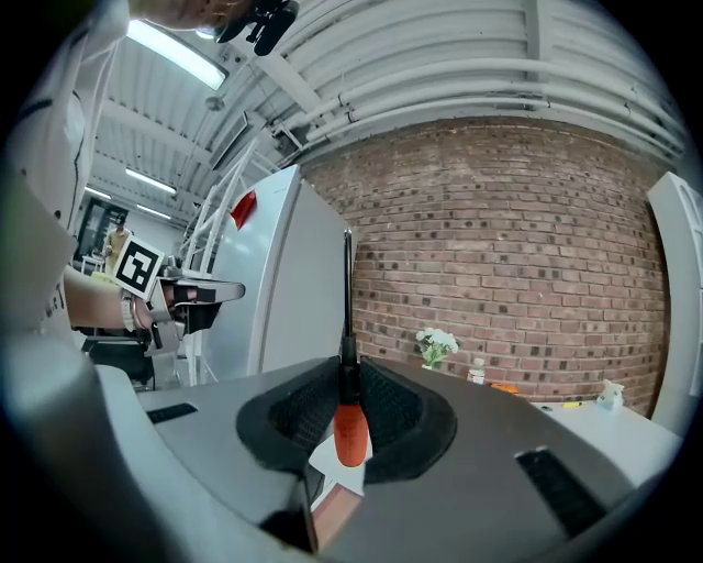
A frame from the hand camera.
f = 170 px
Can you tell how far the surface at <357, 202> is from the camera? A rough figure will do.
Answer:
1119 millimetres
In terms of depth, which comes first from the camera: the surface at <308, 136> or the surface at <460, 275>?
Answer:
the surface at <460, 275>
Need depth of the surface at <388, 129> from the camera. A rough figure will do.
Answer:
1133 millimetres
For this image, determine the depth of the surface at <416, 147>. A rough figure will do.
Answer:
961 millimetres
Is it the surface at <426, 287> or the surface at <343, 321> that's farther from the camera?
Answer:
the surface at <343, 321>
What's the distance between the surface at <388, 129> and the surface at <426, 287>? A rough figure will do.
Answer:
1372 millimetres
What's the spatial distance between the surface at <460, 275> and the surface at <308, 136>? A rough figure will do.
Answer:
1701 millimetres
